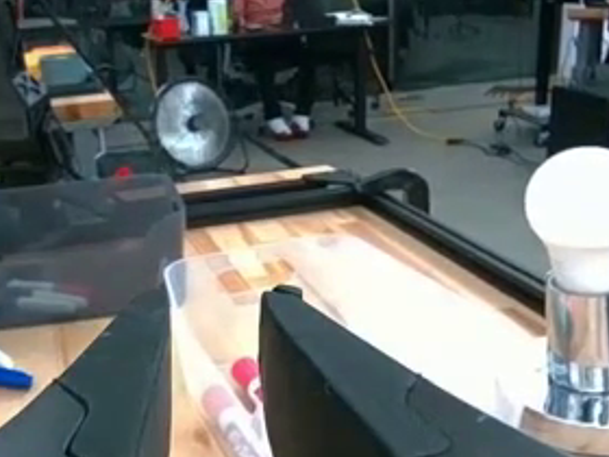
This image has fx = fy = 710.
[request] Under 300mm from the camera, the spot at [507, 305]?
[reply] nope
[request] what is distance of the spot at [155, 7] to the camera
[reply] Maybe 3556mm.
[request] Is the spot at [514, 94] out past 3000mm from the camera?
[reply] yep
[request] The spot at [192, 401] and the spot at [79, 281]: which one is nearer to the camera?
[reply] The spot at [192, 401] is in front.
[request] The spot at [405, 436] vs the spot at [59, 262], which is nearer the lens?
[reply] the spot at [405, 436]
